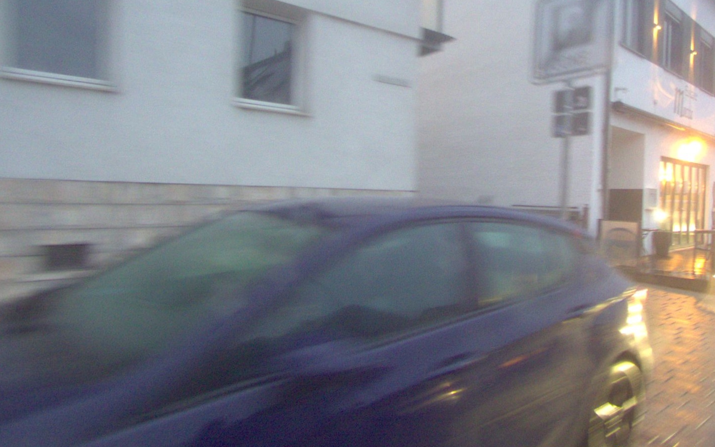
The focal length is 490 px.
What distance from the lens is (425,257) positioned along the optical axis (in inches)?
147

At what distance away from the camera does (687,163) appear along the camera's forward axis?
13.1 metres

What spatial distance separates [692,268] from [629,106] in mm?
3356

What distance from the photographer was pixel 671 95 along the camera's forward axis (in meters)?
11.8

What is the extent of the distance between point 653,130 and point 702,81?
4.53 meters

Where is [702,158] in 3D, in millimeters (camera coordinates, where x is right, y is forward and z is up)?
(10069, 13753, 1817)

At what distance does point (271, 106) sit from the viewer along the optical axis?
566cm

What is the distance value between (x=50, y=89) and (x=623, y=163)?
11735 millimetres

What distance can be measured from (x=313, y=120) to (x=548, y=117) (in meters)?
6.39

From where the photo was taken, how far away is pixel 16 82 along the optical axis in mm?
4209

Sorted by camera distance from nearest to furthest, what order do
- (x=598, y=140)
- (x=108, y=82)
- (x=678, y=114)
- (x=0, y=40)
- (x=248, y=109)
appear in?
(x=0, y=40) → (x=108, y=82) → (x=248, y=109) → (x=598, y=140) → (x=678, y=114)

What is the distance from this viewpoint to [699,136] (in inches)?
527

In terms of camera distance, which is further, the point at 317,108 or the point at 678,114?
the point at 678,114

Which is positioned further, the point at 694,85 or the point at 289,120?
the point at 694,85

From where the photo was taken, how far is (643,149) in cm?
1109

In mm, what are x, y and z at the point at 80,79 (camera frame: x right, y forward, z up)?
(-2520, 4660, 1266)

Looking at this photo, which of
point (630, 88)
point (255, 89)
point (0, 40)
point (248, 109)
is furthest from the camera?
point (630, 88)

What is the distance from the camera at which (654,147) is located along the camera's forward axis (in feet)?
36.7

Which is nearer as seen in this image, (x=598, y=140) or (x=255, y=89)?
(x=255, y=89)

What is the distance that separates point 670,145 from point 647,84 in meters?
2.07

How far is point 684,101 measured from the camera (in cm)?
1239

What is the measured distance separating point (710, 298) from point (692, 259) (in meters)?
3.11

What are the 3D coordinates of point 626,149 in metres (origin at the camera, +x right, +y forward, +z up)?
(6.59, 11.66, 1.73)
